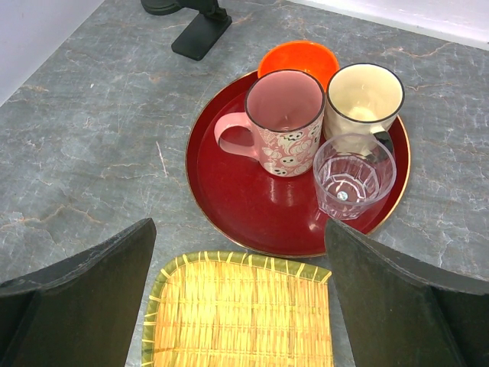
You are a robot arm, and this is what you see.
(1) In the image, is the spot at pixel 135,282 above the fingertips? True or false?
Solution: false
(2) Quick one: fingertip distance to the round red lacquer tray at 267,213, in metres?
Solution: about 0.254 metres
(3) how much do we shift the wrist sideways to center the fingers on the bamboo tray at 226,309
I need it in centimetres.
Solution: 1.8 centimetres left
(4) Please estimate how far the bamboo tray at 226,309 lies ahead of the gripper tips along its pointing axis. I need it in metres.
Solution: about 0.036 metres
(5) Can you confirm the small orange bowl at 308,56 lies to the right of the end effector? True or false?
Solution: true
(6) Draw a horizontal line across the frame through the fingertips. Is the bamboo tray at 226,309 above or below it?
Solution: below
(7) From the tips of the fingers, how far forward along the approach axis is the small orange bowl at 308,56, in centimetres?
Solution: about 34.6 centimetres
